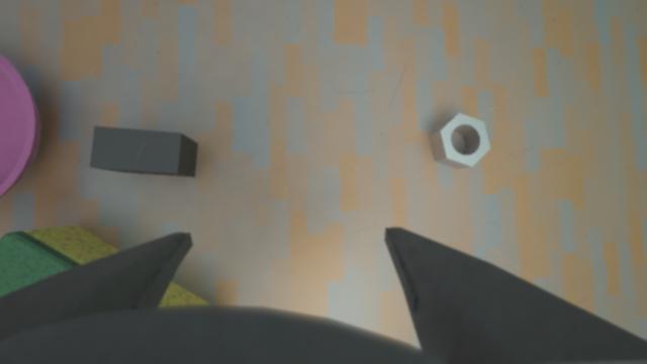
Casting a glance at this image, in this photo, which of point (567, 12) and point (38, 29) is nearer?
point (38, 29)

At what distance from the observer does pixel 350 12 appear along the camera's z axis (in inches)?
6.37

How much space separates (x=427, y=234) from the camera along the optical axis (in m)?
0.159

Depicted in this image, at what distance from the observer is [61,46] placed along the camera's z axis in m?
0.143

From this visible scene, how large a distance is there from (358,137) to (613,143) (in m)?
0.162

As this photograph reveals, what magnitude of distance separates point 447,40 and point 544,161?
3.66 inches

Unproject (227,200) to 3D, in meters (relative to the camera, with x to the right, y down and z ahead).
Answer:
(-0.050, 0.010, 0.148)

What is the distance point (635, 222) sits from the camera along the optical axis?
0.571 feet

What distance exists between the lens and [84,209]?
0.140 m

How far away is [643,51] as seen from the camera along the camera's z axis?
18.3 centimetres

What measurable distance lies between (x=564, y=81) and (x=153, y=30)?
242 mm

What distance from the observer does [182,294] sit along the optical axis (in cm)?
13.4

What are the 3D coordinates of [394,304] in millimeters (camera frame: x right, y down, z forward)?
(39, 67, 154)

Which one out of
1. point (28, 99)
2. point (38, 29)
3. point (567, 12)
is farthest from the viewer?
point (567, 12)

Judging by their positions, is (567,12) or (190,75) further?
(567,12)

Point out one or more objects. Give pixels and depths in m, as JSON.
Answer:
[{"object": "block", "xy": [144, 152], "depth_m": 0.123}, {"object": "nut", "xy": [470, 138], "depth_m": 0.159}]

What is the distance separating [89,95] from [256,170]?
0.301ft

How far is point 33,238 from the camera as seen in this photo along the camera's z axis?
0.110 m
